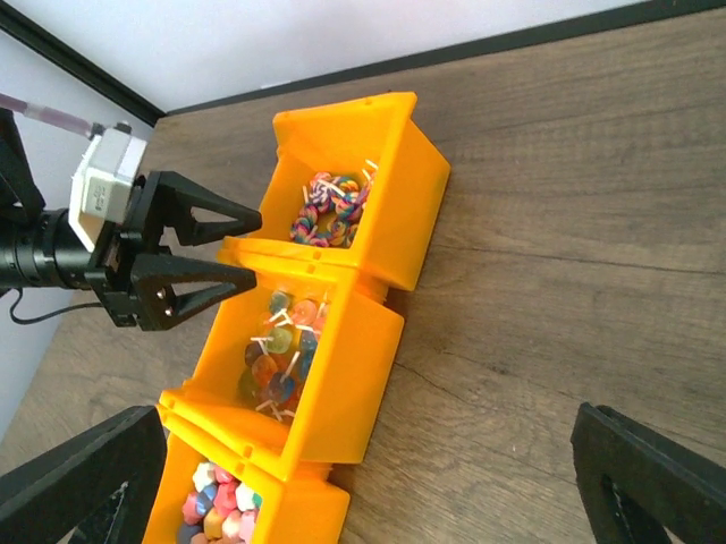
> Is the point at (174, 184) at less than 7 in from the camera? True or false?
false
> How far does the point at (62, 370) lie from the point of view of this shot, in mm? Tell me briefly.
The point at (62, 370) sits 610 mm from the camera.
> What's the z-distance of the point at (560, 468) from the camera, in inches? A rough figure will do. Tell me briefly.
Seen from the camera, the point at (560, 468) lies at a depth of 9 in.
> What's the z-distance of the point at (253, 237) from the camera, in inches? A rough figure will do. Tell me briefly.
The depth of the point at (253, 237) is 15 in.
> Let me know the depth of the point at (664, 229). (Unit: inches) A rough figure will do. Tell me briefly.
The distance from the camera to the point at (664, 229) is 9 in.
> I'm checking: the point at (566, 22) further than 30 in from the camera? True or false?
false
